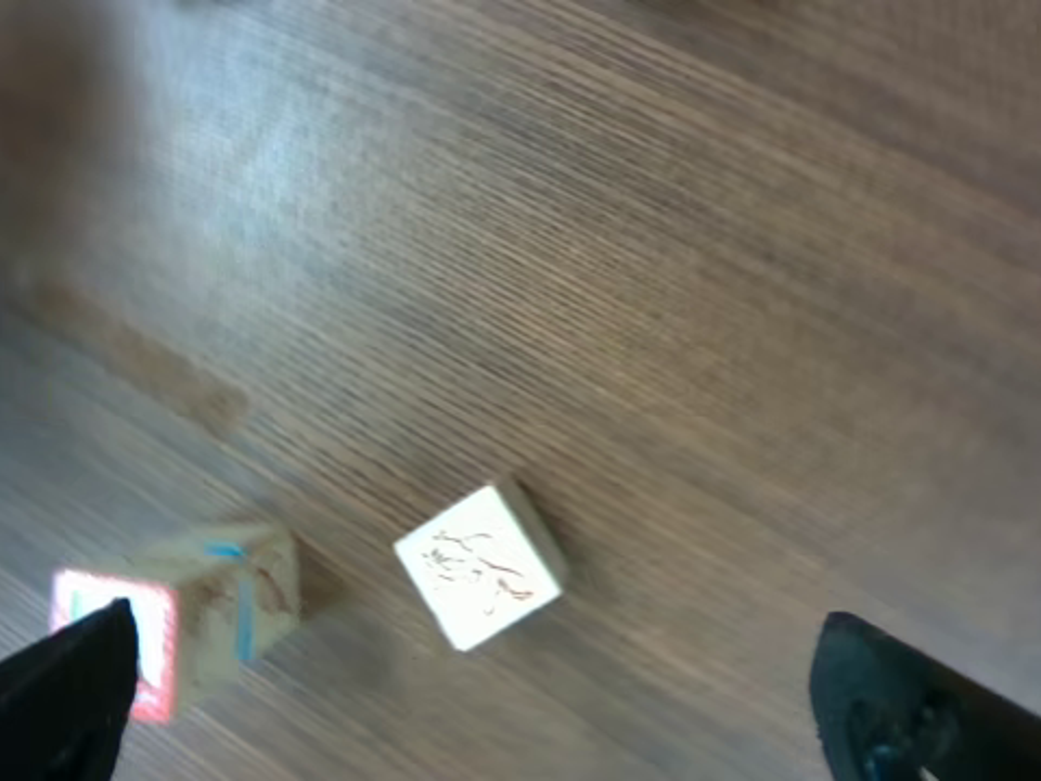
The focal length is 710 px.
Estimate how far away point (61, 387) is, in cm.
22.1
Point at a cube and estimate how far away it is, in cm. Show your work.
Pixel: (484, 562)
Opposite edges: (451, 508), (517, 618)
Size in pixels = sqrt((517 - 451)^2 + (618 - 508)^2) = 128 px
Real size: about 3.0 cm
Depth = focal length * real size / size in pixels = 710 * 3.0 / 128 = 16.6 cm
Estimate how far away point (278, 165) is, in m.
0.209
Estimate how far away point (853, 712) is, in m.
0.085
